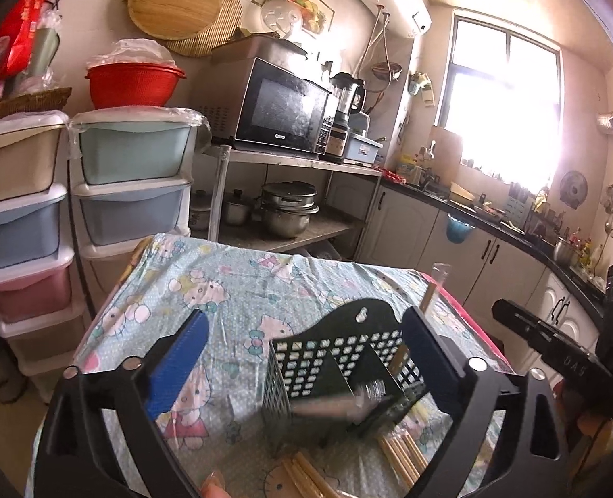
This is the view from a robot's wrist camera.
**Question:** How far from the camera would you say the spot at pixel (443, 175) is in millimetres? A rough figure will do. Leave out the unit.
**Answer:** 1670

**Question:** What is the depth value of the spot at pixel (283, 72) in millimetres? A rough figure will do. Leave out the unit.
**Answer:** 618

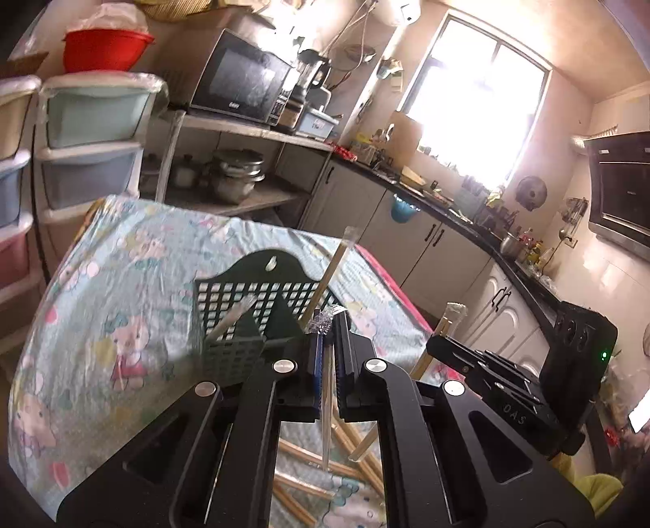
**Question:** How far from the camera would you say the spot at pixel (378, 124) is in millimetres? A rough figure will do. Leave out the unit.
**Answer:** 1838

**Question:** What is the depth value of the spot at pixel (155, 311) in millimetres? A rough figure will do. Leave out the unit.
**Answer:** 293

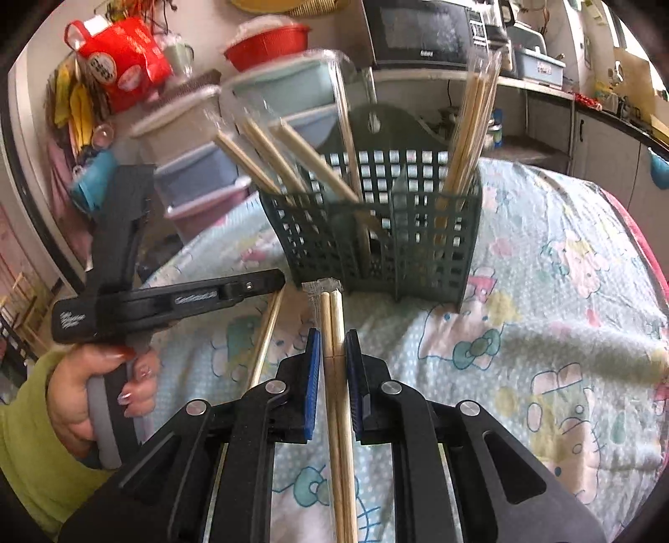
**Question:** How far from the camera would you say the spot at pixel (492, 323) is in millimetres? A rough figure will do. Leave out the unit.
**Answer:** 175

**Question:** What is the depth value of the spot at pixel (159, 227) in millimetres? A rough figure will do. Leave out the unit.
**Answer:** 1021

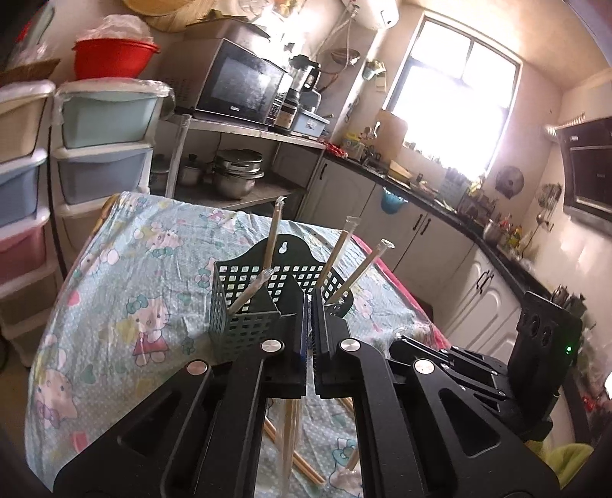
**Question:** How far from the camera would you say the spot at pixel (472, 209) is in millimetres? A rough figure will do. Leave out the unit.
**Answer:** 1602

**Question:** What is the depth value of the spot at pixel (380, 153) in millimetres? A rough figure will do. Leave out the unit.
**Answer:** 1855

